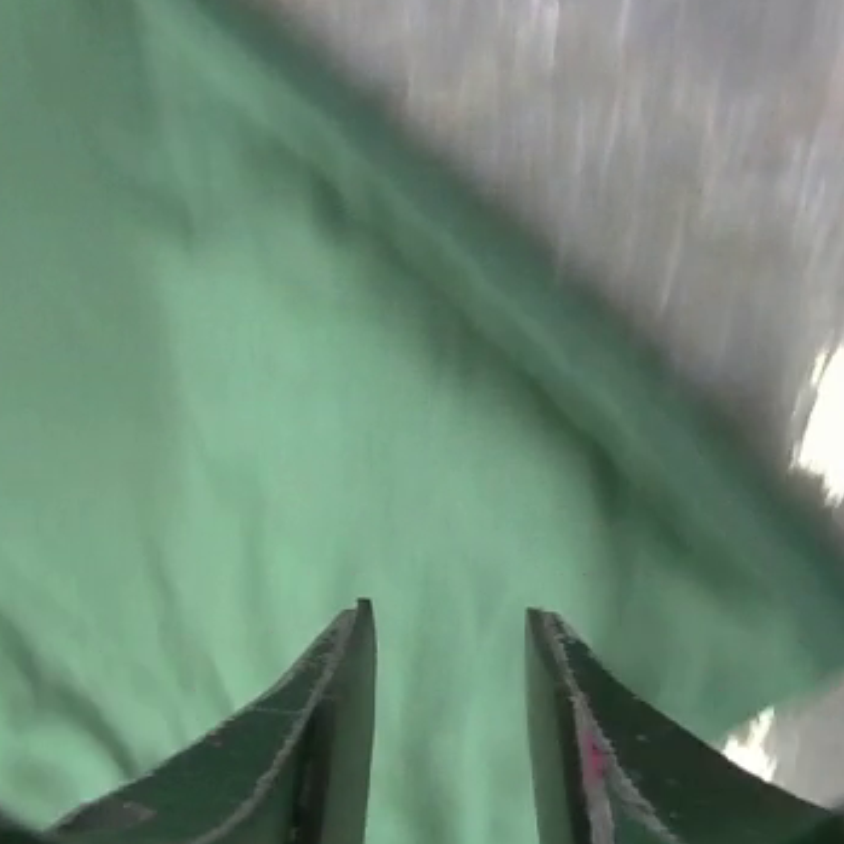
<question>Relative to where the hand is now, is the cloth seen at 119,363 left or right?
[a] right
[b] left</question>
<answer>[b] left</answer>
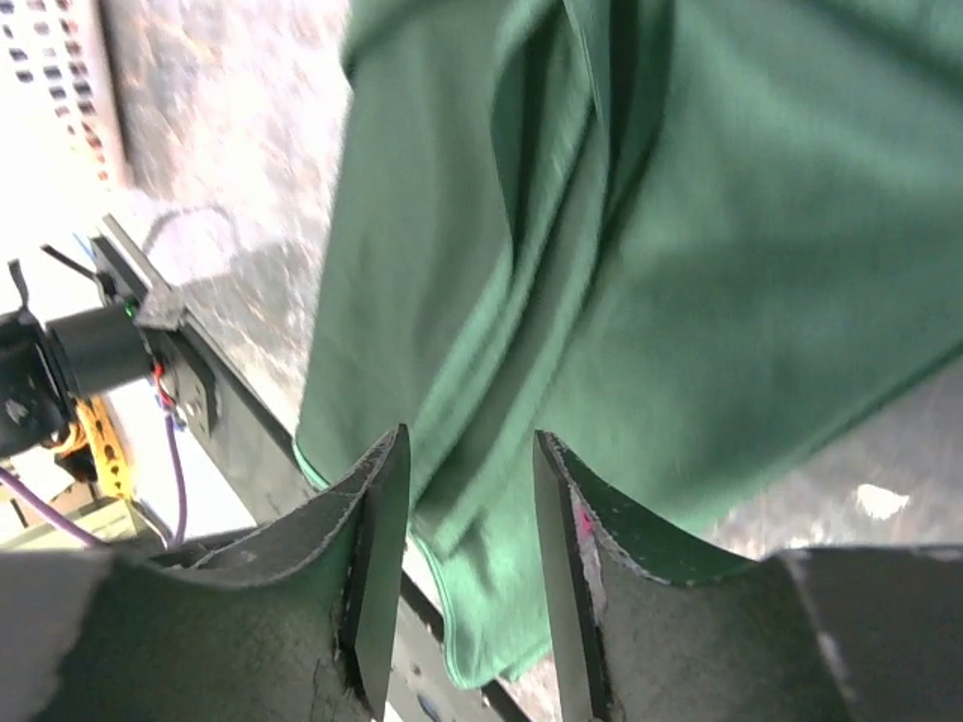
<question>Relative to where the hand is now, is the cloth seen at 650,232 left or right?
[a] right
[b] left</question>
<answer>[a] right</answer>
